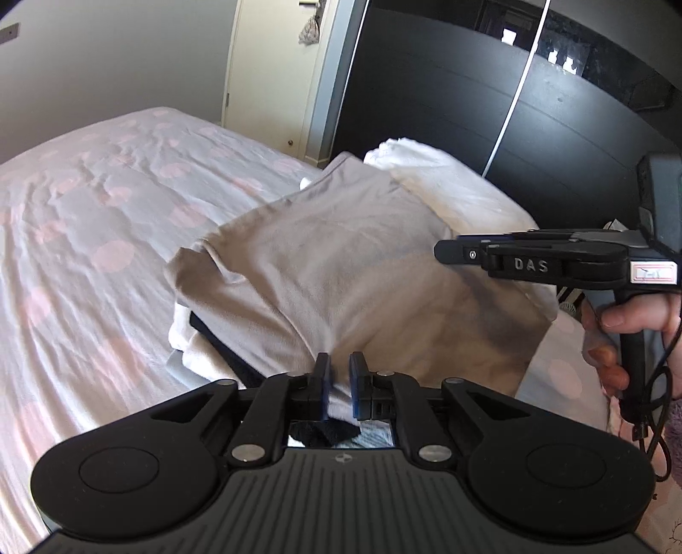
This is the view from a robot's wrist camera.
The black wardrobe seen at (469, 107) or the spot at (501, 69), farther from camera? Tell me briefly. The black wardrobe seen at (469, 107) lies farther out.
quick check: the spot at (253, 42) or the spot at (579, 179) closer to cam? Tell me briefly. The spot at (579, 179) is the nearer one.
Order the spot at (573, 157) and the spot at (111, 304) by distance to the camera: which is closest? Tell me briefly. That would be the spot at (111, 304).
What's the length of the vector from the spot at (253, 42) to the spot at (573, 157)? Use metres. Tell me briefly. Looks like 1.900 m.
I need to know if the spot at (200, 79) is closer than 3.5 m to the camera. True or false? true
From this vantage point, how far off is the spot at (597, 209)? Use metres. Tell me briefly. It's roughly 1.086 m from the lens.
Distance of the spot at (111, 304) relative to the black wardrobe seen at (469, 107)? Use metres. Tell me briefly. That's roughly 1.487 m.
